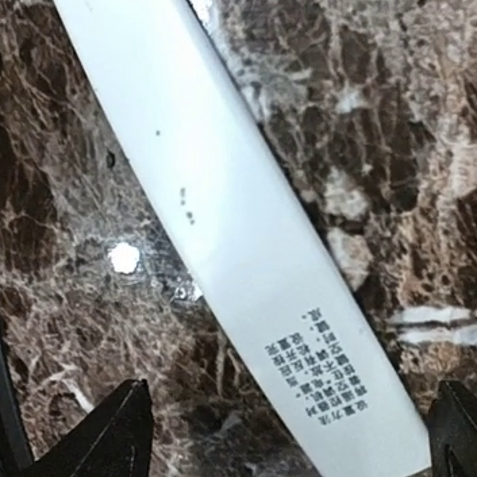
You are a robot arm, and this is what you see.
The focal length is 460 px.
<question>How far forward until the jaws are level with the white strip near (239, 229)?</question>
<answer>1.9 cm.</answer>
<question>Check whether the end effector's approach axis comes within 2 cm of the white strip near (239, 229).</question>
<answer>No.</answer>
